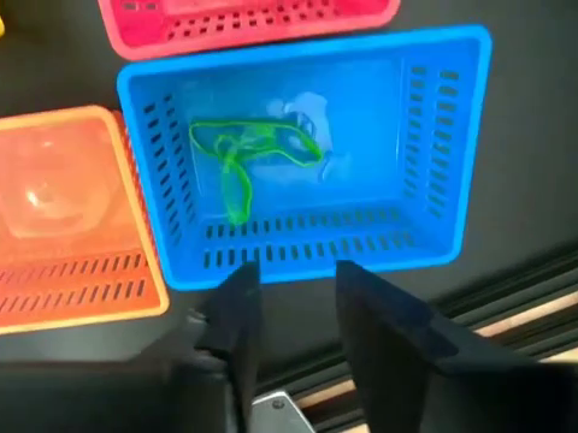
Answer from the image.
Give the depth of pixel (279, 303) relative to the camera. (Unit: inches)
11.2 in, roughly.

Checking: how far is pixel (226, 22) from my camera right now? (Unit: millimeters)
Estimated at 175 mm.

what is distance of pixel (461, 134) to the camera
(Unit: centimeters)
I'd say 18.6 cm.

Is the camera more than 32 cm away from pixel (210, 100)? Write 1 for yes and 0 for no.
0

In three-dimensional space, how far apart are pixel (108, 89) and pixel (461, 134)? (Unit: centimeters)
That's roughly 18.4 cm.

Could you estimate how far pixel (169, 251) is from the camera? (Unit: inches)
It's roughly 7.7 in from the lens.

